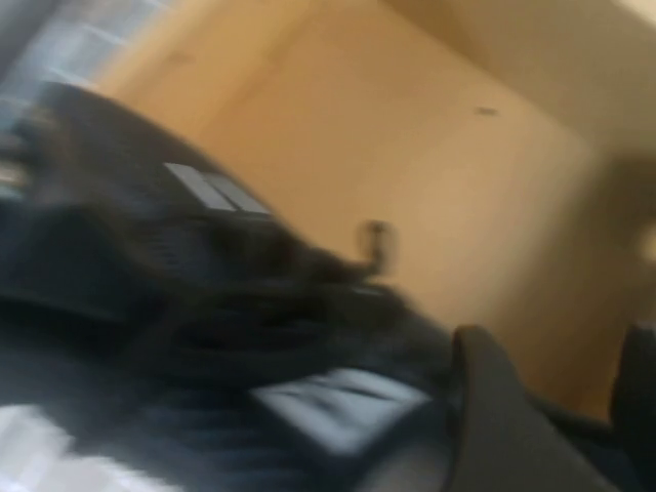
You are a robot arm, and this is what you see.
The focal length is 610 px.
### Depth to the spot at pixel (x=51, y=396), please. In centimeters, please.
Its depth is about 11.6 centimeters.

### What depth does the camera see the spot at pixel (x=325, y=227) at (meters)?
0.411 meters, roughly.

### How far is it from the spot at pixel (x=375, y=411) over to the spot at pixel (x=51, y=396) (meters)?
I get 0.063 meters.

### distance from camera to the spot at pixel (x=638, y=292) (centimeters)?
That's 40.1 centimeters.

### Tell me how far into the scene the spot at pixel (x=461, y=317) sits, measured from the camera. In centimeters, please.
Looks like 40.0 centimeters.

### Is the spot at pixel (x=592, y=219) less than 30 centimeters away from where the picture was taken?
No

